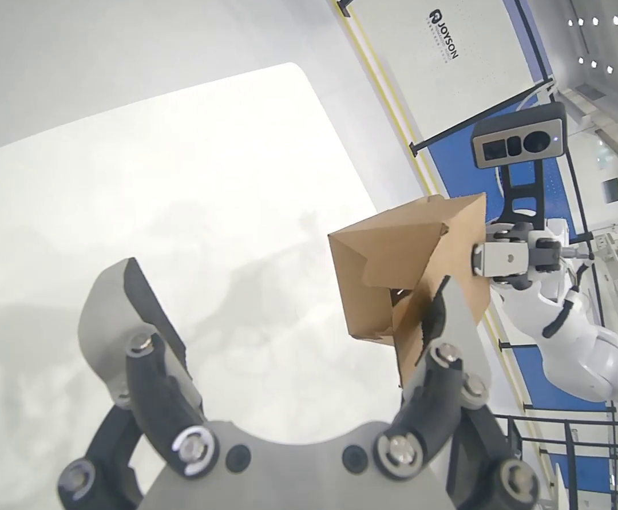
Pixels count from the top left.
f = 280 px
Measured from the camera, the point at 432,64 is 93.7 inches away.
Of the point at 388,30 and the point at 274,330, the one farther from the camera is the point at 388,30.
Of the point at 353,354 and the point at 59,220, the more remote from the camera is the point at 353,354.
